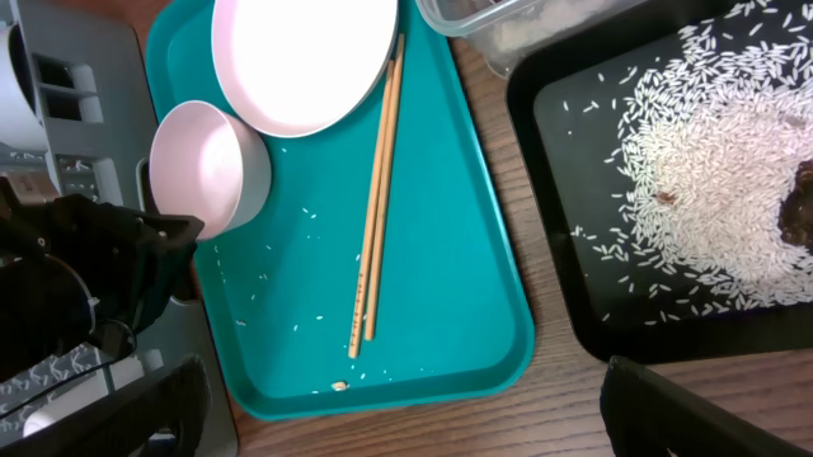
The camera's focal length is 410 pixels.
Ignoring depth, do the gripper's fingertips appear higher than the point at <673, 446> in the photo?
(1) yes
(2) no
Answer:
(1)
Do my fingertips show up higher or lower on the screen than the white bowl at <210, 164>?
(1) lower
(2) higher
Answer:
(1)
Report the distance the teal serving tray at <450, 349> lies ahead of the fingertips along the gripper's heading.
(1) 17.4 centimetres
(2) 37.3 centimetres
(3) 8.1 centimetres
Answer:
(1)
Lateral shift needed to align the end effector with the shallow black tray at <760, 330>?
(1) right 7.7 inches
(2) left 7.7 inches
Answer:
(1)
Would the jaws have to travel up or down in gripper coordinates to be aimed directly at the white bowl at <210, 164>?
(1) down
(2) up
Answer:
(1)
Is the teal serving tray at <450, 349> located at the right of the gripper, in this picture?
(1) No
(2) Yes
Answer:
(2)
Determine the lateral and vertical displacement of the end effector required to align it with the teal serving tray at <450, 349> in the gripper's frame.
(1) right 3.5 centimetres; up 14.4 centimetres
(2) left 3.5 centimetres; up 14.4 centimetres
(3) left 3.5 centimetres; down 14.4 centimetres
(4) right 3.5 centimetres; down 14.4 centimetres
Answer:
(4)
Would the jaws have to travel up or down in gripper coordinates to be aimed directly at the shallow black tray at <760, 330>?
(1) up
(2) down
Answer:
(2)
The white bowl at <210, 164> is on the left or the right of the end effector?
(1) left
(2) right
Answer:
(1)
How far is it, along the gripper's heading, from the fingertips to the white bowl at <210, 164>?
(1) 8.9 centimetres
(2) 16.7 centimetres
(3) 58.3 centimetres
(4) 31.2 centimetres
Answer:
(4)
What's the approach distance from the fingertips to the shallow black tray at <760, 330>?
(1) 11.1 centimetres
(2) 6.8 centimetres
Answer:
(1)
